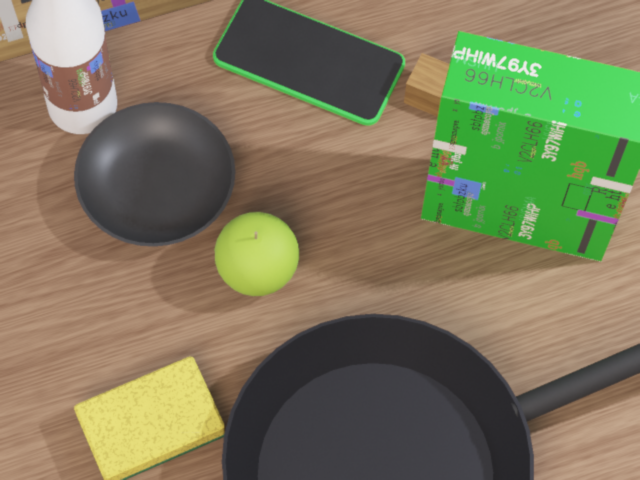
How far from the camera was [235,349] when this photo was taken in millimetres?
1415

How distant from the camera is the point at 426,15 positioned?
60.96 inches

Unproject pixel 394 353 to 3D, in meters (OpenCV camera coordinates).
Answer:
(0.060, 0.092, 1.401)

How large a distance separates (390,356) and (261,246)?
0.452 ft

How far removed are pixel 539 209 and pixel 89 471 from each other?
41.4 centimetres

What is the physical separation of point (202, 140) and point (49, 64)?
15.6cm

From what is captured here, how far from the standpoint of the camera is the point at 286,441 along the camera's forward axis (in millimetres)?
1379

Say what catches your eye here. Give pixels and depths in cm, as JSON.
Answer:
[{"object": "phone", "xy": [309, 60], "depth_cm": 151.8}, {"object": "box", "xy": [534, 146], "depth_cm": 130.3}]

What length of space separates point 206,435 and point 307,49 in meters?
0.367

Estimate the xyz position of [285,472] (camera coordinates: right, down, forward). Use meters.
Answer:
(-0.027, 0.183, 1.369)

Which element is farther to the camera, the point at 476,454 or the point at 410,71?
the point at 410,71

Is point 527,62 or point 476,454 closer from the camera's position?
point 527,62

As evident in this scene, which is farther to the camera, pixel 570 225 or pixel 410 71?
pixel 410 71

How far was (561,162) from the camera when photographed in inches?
51.78

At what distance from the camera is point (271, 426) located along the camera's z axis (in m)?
1.384

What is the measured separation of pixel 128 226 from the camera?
144.9 cm

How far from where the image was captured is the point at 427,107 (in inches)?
59.06

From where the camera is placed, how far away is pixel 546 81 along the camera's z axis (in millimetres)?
1278
